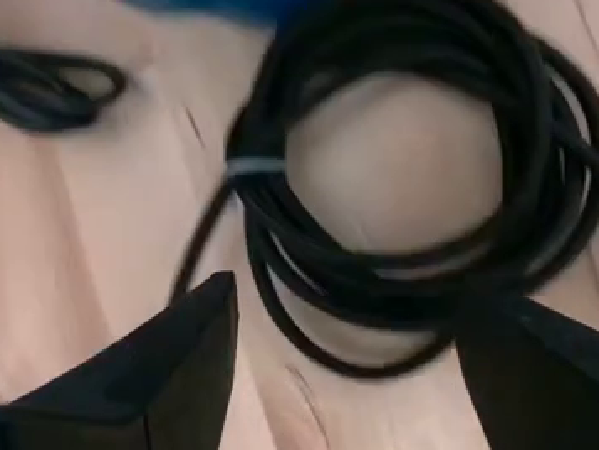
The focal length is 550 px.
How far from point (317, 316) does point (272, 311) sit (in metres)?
0.012

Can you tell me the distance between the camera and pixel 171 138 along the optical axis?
154 millimetres

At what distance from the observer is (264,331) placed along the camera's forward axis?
15.2cm

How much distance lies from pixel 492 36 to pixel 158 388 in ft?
0.342

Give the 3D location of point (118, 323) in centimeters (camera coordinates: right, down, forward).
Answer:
(-5.5, 2.9, 16.5)

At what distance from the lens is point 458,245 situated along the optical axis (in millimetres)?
126

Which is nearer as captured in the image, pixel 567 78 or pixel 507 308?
pixel 507 308

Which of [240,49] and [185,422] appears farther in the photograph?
[240,49]

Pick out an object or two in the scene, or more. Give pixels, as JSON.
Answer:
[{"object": "coiled black cable", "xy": [413, 170]}]

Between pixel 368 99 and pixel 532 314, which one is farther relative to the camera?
pixel 368 99

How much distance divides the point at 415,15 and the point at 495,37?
19mm

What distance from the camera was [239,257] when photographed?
0.151m

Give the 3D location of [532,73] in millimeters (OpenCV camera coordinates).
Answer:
(52, -34, 118)

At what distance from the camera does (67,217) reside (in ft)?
0.544

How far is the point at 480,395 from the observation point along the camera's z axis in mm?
95

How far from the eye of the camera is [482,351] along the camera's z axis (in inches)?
3.68

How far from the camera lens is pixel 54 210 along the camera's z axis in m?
0.167

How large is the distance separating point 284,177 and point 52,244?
0.082 m
